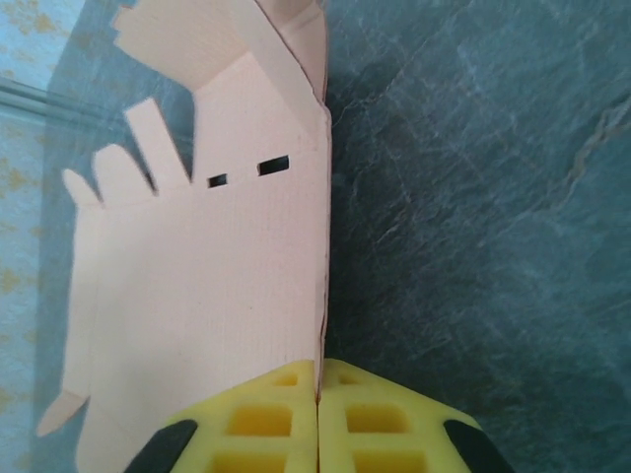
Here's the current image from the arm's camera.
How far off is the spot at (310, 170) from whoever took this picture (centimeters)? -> approx. 13.2 centimeters
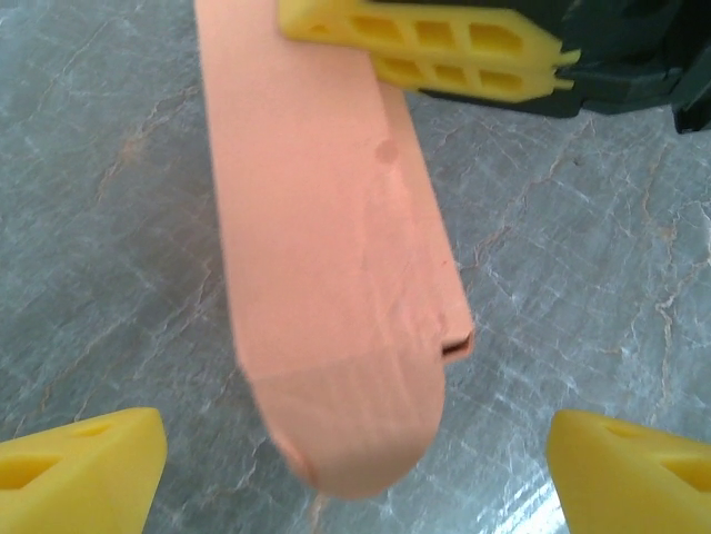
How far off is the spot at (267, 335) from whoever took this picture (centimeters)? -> approx. 8.4 centimeters
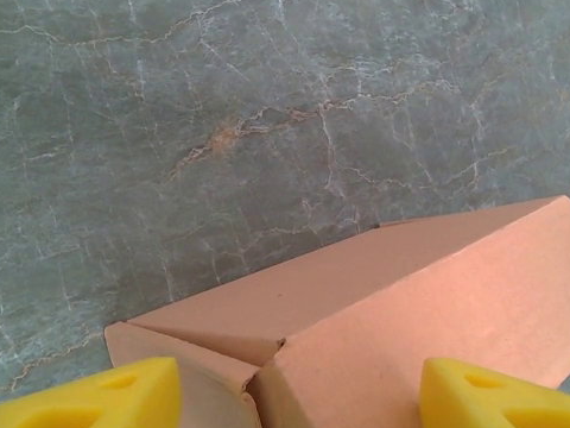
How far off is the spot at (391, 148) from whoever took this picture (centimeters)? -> approx. 27.4 centimeters
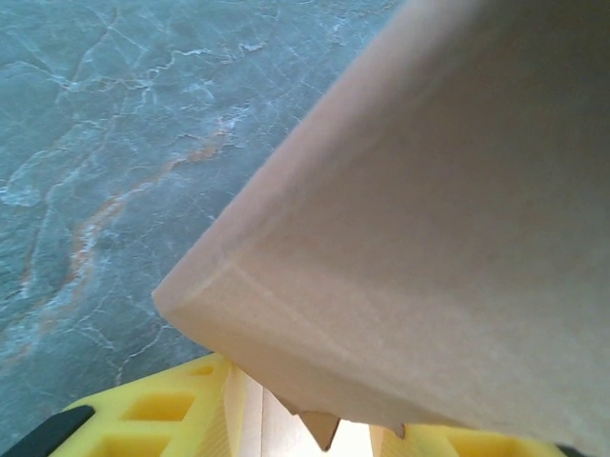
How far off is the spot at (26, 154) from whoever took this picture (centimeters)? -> approx. 12.6 centimeters
